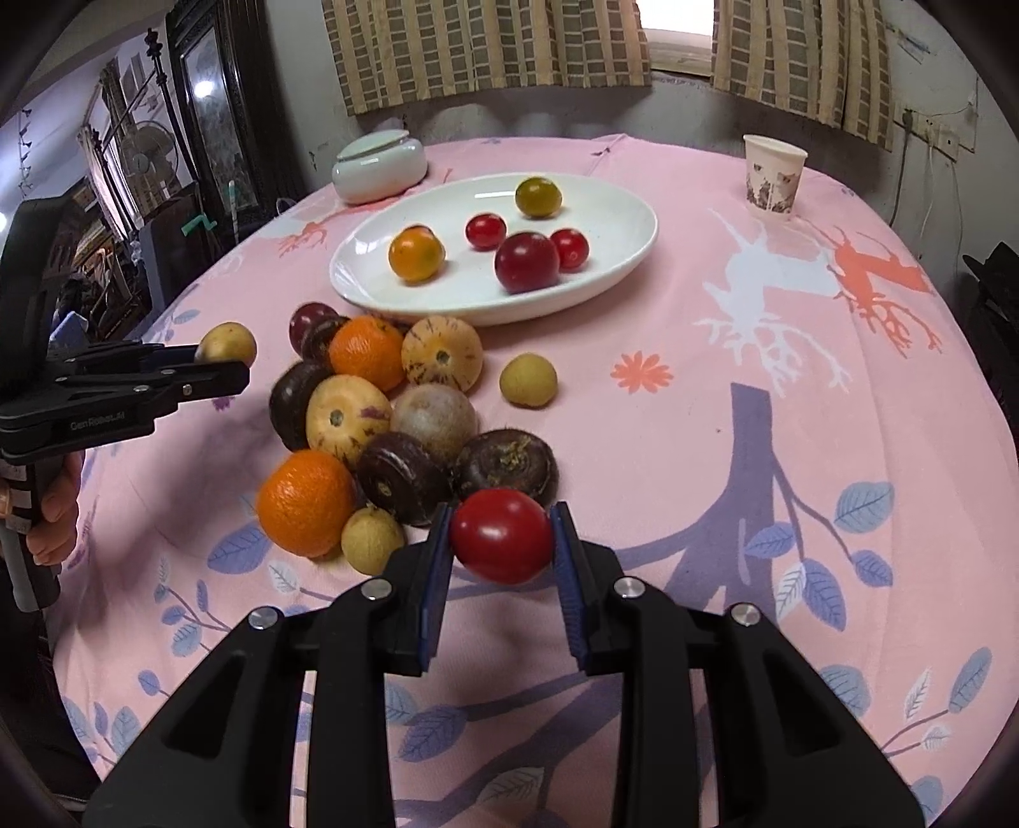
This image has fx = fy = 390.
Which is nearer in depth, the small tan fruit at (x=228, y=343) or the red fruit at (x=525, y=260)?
the small tan fruit
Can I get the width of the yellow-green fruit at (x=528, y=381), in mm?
approx. 28 mm
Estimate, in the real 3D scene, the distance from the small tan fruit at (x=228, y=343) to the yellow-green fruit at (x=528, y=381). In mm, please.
approx. 160 mm
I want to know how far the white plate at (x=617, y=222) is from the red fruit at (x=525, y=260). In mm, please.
approx. 127 mm
